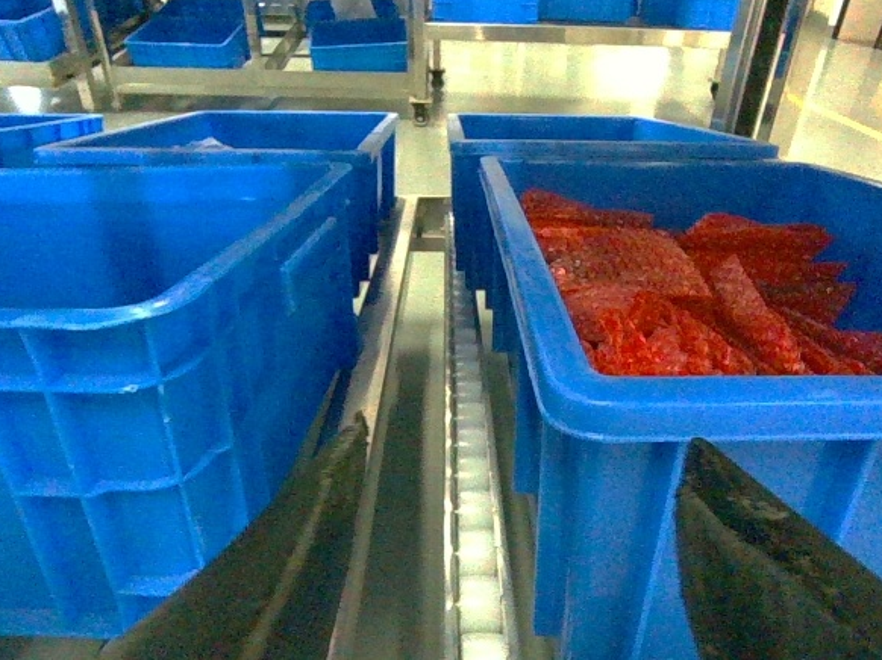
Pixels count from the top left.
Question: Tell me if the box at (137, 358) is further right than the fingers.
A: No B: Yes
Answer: A

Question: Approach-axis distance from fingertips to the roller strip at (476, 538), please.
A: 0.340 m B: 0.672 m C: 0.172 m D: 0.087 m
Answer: C

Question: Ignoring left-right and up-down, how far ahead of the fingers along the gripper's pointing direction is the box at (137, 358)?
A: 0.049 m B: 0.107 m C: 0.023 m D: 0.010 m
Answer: B

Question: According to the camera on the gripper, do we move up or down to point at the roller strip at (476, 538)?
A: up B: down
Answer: B

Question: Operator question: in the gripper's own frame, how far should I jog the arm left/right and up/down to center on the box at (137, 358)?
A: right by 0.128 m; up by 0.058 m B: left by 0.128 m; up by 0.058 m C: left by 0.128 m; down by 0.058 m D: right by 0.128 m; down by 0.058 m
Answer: C

